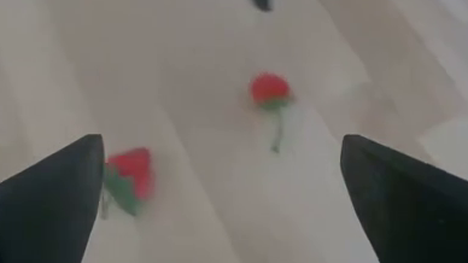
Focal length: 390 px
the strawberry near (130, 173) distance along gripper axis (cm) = 10.3
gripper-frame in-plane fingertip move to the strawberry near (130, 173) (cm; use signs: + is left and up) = [4.9, -7.2]
